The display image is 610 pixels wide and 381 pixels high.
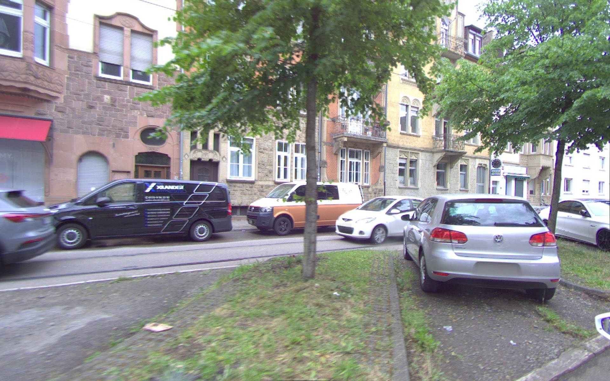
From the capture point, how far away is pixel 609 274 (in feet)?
17.6

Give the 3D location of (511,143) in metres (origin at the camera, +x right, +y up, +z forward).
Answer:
(6.27, 1.48, 9.63)

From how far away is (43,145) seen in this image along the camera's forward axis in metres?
11.3

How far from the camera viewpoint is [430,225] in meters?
4.54

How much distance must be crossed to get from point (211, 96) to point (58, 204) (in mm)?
4396

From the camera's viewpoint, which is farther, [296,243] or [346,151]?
[346,151]

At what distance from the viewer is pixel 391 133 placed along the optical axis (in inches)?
792

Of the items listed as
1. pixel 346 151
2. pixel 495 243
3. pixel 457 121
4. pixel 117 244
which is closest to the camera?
pixel 495 243

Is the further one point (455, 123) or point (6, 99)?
point (6, 99)

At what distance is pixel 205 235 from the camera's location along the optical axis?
9.76 meters

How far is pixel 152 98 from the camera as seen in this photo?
13.6 ft

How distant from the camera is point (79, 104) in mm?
11777

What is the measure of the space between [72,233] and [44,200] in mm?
716

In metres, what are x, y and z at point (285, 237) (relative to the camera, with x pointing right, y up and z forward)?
(-0.70, -1.38, 9.96)

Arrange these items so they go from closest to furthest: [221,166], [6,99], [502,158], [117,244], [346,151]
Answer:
[117,244] → [6,99] → [221,166] → [346,151] → [502,158]

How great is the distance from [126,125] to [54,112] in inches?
90.0

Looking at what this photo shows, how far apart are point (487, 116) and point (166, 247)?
9.01 m

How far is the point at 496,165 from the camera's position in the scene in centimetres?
2674

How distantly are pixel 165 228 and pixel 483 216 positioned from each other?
805cm

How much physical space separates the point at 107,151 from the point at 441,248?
41.8ft

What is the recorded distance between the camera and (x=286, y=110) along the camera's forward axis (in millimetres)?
4957

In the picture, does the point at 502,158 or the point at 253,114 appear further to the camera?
the point at 502,158

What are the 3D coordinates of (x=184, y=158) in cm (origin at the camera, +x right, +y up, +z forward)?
(-537, 144, 1368)
